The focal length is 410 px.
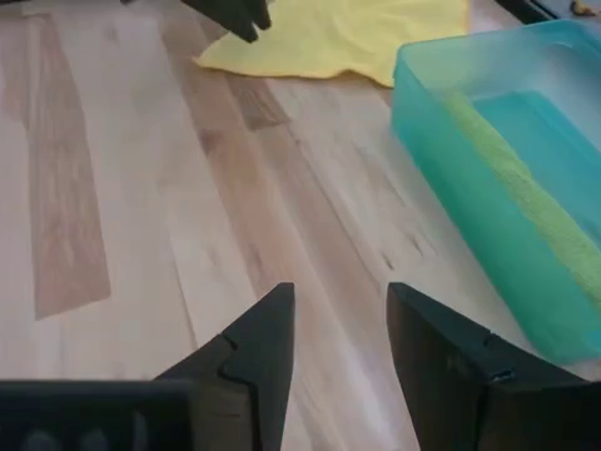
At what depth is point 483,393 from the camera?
61 millimetres

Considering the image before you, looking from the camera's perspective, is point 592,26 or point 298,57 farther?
point 592,26

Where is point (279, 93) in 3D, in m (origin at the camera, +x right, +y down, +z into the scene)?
(-0.020, -0.125, 0.386)

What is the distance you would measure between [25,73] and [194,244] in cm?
26.7

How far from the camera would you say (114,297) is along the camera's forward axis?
0.261 m

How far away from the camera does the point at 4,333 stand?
244 millimetres

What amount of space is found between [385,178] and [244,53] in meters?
0.204

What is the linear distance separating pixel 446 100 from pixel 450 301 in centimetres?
16.0

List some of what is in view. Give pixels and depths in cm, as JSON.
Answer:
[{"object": "green roll", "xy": [551, 238], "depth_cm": 24.2}]

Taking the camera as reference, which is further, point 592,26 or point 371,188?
point 592,26

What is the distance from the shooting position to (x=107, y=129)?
34.7 centimetres

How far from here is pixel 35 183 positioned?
0.312m

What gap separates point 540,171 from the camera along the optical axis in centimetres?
34.3

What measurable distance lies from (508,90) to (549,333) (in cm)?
25.5

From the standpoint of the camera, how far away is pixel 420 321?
0.270 feet

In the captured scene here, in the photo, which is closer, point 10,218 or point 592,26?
point 10,218

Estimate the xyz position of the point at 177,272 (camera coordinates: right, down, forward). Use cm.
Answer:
(-8.3, 3.2, 27.3)

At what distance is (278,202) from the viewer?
0.311 metres
